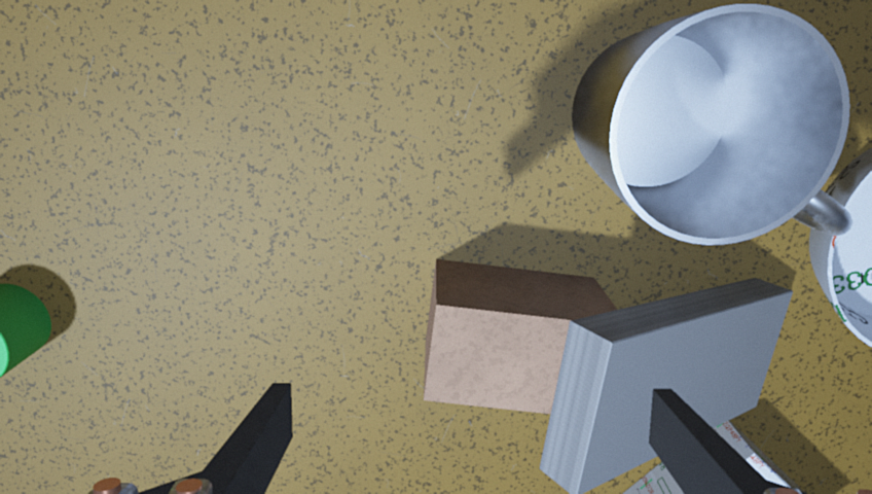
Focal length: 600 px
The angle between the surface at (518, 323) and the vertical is 90°.
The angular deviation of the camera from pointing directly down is 17°.
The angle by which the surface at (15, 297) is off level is 90°.
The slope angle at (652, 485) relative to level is 90°.
